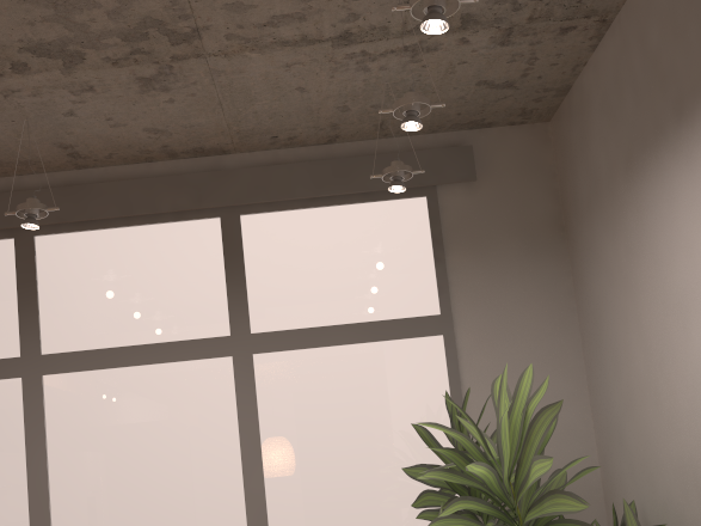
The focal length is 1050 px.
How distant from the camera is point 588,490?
4.96 m

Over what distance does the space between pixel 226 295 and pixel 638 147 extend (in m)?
2.10

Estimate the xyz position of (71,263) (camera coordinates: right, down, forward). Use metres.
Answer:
(-1.37, 0.00, 5.12)

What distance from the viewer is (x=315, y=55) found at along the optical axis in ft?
13.5

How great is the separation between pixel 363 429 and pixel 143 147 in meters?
1.70

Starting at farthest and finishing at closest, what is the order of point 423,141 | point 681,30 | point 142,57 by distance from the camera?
point 423,141
point 142,57
point 681,30

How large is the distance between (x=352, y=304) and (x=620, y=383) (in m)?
1.32

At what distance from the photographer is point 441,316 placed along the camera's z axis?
5.09 meters

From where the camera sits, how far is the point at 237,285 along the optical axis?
16.8 feet

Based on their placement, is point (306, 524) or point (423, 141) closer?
point (306, 524)

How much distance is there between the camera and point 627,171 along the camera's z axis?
4.12 m

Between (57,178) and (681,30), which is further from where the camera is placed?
(57,178)

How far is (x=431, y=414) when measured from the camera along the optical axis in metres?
5.01

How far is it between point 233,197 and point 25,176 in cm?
105

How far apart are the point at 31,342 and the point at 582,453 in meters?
2.68

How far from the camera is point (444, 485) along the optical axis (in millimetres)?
4481

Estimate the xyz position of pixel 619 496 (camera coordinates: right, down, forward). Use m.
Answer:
(1.18, 1.03, 4.68)

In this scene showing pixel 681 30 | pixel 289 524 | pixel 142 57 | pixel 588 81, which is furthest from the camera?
pixel 289 524

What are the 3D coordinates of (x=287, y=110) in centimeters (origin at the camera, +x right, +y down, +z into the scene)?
(-28, -68, 470)

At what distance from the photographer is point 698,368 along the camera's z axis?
3.56 m

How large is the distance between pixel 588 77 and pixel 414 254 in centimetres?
119

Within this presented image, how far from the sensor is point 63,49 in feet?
12.4
